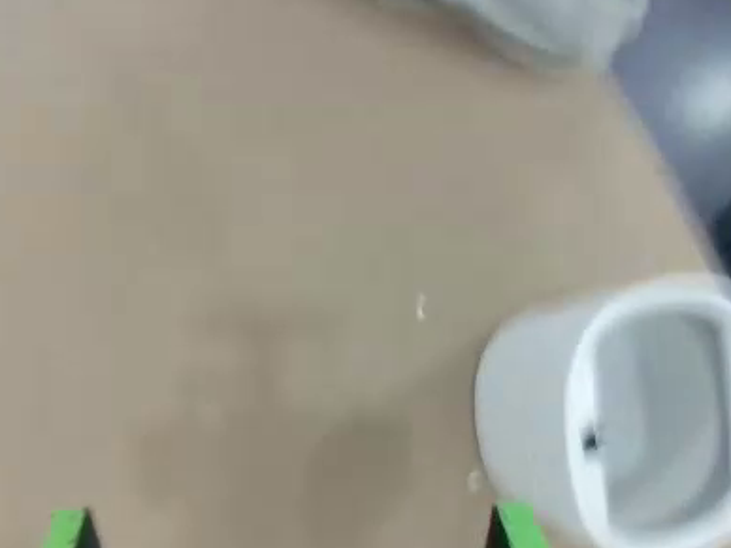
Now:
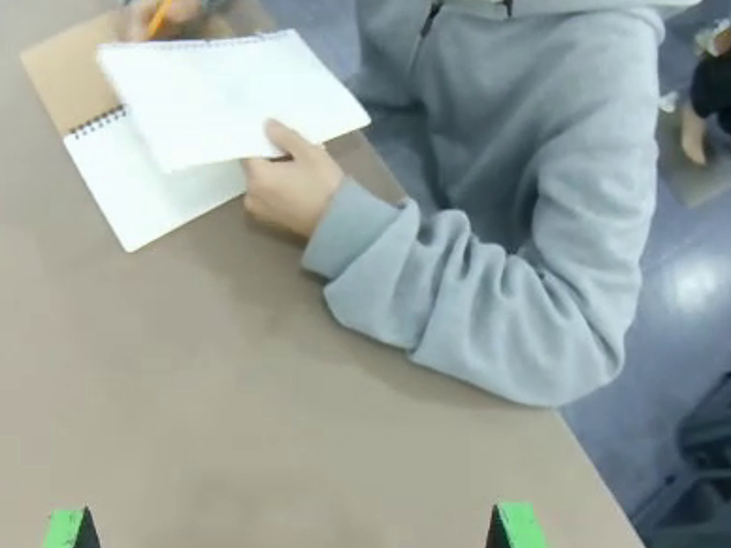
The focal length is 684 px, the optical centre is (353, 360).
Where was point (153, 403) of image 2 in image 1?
[128, 84]
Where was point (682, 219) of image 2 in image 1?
[726, 1]
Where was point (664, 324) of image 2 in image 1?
[703, 106]
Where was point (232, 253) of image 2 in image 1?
out of view
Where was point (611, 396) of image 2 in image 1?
hidden
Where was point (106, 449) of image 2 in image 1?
[68, 142]
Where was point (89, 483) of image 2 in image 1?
[46, 185]
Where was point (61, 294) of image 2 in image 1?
out of view
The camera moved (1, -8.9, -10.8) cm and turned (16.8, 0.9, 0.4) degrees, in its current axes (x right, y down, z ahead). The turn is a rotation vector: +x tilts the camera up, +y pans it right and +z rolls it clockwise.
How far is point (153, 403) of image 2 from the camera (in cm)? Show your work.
Same point in image 1: (128, 84)
Lens distortion: too large to triangulate
Depth ≈ 53.9 cm
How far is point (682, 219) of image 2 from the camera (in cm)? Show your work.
Same point in image 1: (726, 1)
Lens distortion: too large to triangulate
Depth ≈ 180.8 cm
